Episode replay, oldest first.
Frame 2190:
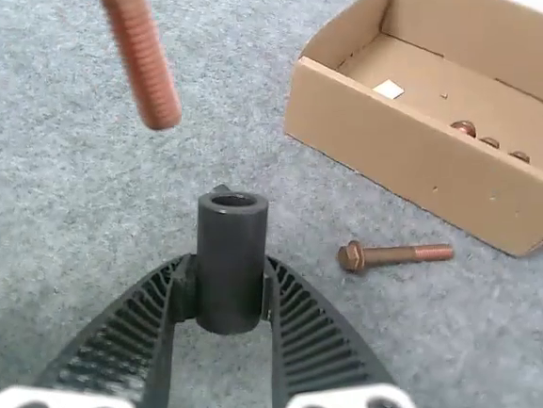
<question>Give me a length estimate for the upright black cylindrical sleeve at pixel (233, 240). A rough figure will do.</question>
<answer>0.04 meters.</answer>
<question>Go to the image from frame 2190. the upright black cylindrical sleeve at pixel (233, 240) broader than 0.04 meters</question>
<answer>Nope.</answer>
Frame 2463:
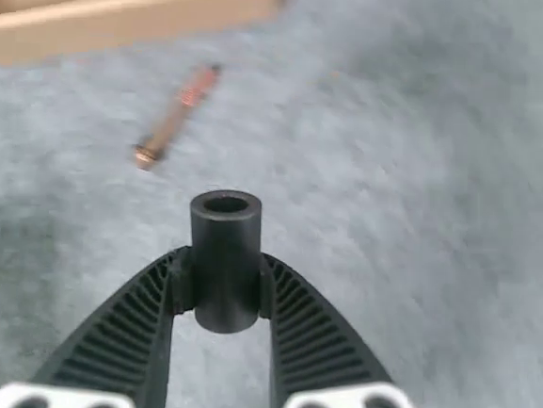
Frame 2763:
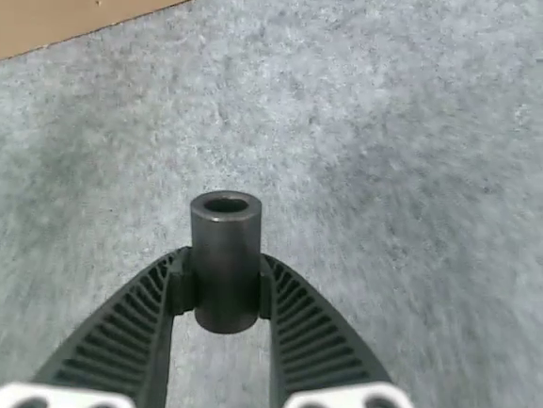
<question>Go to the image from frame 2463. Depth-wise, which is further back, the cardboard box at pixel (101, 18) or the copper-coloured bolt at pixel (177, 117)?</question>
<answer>The copper-coloured bolt.</answer>
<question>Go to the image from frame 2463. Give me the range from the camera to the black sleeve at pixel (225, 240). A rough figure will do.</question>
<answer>0.11 meters.</answer>
